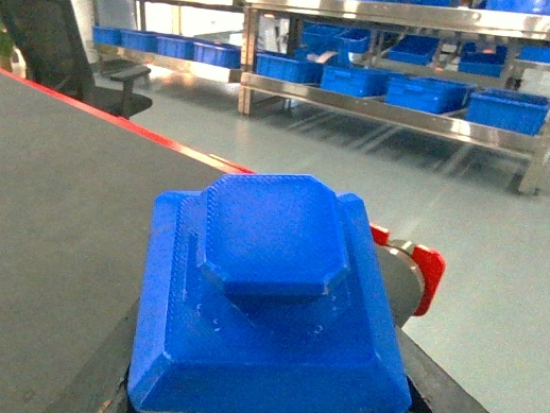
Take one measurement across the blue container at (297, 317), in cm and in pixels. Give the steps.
Physical span ≈ 4.1 cm
Endpoints: (138, 317), (391, 317)
Span in pixels = 391 − 138 = 253 px
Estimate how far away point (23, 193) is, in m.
0.602
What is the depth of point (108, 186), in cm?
63.2
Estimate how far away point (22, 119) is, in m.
0.875
